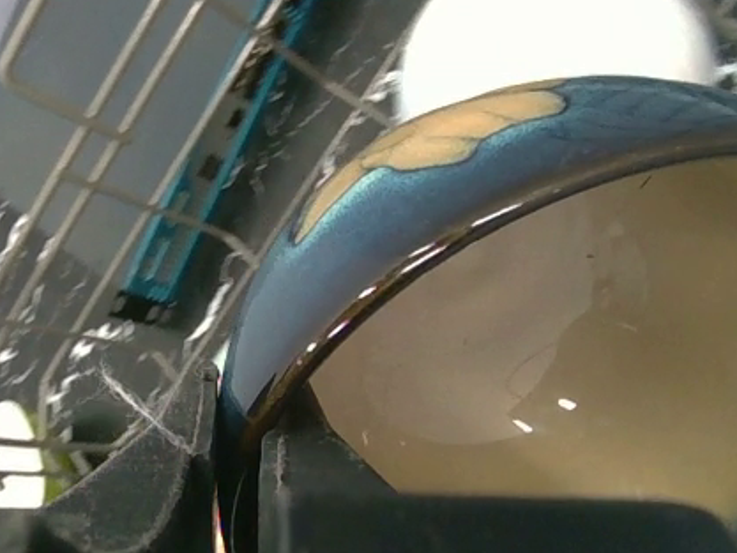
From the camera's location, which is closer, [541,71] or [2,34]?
[541,71]

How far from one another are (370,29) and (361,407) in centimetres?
36.7

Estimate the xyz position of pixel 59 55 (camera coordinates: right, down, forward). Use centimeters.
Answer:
(-24.6, -17.5, 58.7)

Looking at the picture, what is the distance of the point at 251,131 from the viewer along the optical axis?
519 millimetres

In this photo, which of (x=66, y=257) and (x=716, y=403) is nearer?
(x=716, y=403)

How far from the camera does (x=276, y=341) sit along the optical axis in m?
0.11

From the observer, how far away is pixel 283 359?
0.352ft

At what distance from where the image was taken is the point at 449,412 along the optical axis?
0.18 meters

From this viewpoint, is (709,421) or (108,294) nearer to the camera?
(709,421)

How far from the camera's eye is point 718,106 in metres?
0.12

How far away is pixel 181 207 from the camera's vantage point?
0.50 m

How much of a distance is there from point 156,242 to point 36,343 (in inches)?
7.23

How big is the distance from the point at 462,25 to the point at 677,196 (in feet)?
0.48

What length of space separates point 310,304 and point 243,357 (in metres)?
0.02

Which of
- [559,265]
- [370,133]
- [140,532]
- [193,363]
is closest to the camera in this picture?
[140,532]

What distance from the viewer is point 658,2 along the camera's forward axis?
0.27 metres

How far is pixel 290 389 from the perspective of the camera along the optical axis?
0.11 metres

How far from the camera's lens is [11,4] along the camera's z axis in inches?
25.80

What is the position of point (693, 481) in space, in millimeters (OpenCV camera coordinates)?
(74, 47, 182)

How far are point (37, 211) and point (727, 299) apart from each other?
1.029 feet

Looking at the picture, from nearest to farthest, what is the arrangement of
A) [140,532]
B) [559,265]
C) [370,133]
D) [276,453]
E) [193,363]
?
[140,532] → [276,453] → [559,265] → [370,133] → [193,363]

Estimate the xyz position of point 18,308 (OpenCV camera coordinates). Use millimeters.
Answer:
(-295, 27, 616)
